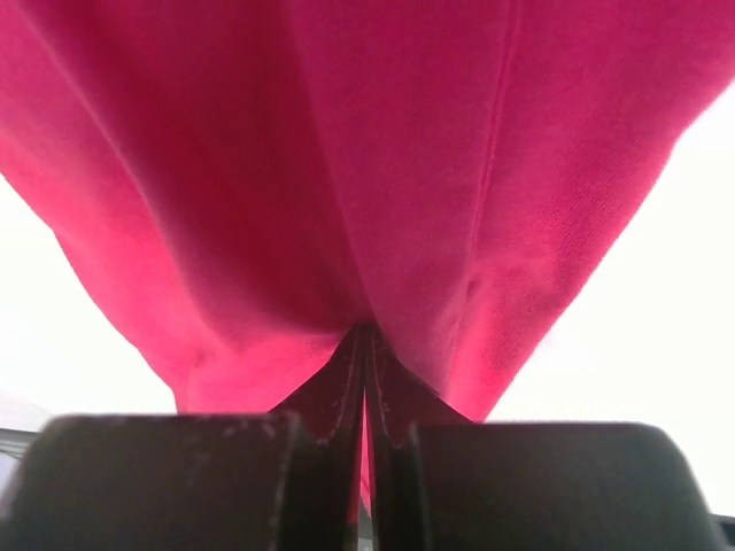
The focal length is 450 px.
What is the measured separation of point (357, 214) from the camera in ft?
0.33

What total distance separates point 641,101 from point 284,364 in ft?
0.42

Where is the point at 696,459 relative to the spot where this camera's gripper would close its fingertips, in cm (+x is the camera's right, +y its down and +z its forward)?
(12.5, 5.0, 1.8)

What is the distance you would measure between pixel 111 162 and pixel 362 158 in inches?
2.57

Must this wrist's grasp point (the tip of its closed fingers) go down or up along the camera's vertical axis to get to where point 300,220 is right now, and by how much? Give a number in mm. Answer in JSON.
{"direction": "up", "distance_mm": 33}

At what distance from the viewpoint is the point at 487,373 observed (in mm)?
149

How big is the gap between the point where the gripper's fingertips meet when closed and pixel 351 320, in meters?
0.02

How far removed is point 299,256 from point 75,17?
67 mm

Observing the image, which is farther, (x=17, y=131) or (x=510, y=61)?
(x=17, y=131)

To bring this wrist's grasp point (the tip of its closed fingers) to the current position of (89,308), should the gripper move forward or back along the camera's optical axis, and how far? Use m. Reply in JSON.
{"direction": "forward", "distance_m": 0.040}

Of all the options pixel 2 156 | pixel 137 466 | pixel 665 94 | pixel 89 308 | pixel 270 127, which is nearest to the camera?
pixel 137 466

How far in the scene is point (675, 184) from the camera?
0.09m

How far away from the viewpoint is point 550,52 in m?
0.07

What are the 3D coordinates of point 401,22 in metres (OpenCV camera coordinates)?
(0.005, -0.041, 0.071)

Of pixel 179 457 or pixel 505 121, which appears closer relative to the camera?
pixel 179 457

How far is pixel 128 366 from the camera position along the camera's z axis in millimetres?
230

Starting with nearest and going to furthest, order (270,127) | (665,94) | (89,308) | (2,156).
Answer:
1. (665,94)
2. (270,127)
3. (2,156)
4. (89,308)

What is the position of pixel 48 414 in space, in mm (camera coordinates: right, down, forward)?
(-260, 108, 360)

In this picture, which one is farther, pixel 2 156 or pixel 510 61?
pixel 2 156

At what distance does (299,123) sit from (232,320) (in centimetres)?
7.2

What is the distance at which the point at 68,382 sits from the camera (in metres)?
0.28

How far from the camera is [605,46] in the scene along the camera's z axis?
0.07 meters

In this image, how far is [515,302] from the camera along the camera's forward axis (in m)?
0.12

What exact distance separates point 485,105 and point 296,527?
72 mm

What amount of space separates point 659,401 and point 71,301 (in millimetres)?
226

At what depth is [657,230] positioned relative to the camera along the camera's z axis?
94 millimetres

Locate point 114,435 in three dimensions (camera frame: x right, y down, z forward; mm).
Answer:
(-19, 11, 33)
